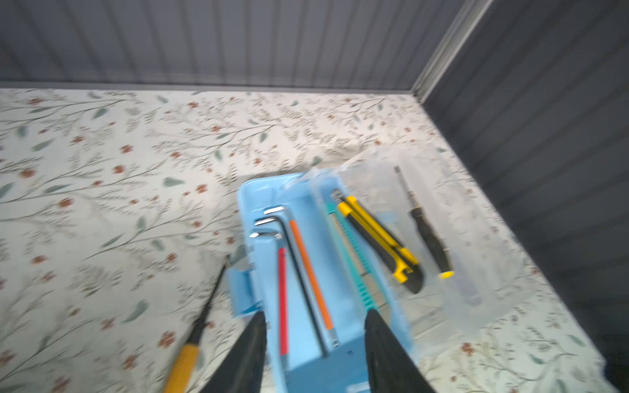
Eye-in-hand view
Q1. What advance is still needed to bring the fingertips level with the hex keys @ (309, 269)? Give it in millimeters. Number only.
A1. 189

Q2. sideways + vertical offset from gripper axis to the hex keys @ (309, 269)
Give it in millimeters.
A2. left: 5, down: 151

